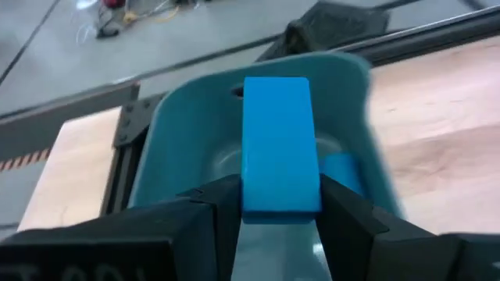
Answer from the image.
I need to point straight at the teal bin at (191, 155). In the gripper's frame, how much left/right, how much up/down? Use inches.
2.4 inches to the left, 1.0 inches down.

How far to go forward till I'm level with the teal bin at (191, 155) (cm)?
9.4 centimetres.

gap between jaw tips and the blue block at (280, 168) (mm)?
14 millimetres.

